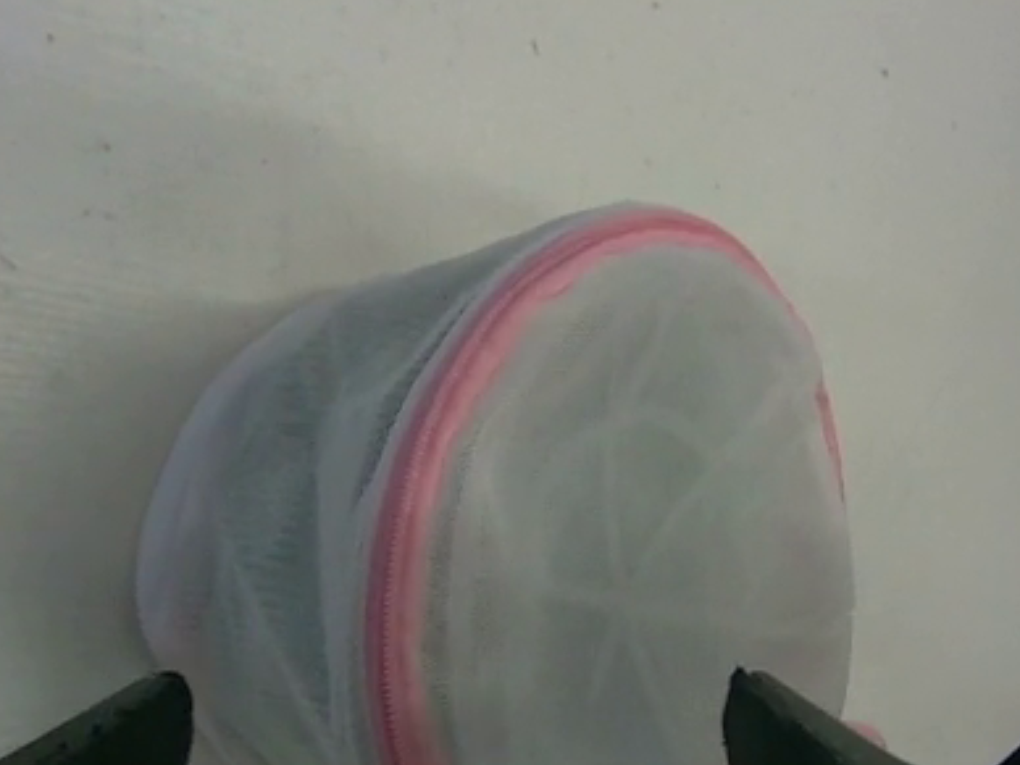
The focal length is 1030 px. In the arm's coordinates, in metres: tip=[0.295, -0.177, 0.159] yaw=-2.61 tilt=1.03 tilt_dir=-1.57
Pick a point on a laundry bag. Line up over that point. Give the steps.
Laundry bag: at (477, 529)
Spot straight below the gripper: (406, 673)
Error right in the image ~ 0.012 m
Error up in the image ~ 0.023 m
Image right, in the arm's axes = (cos(yaw), sin(yaw)) = (cos(-2.61), sin(-2.61)) = (-0.862, -0.507)
Image up, in the arm's axes = (-sin(yaw), cos(yaw)) = (0.507, -0.862)
Move = error right * image right + error up * image up = 0.012 * (-0.862, -0.507) + 0.023 * (0.507, -0.862) = (0.001, -0.026) m
Target = tip + move = (0.295, -0.177) + (0.001, -0.026) = (0.296, -0.203) m
Distance to move = sqrt(0.001**2 + (-0.026)**2) = 0.026 m
Lined up before moving (within 0.02 m)? 0.026 >= 0.02, so no
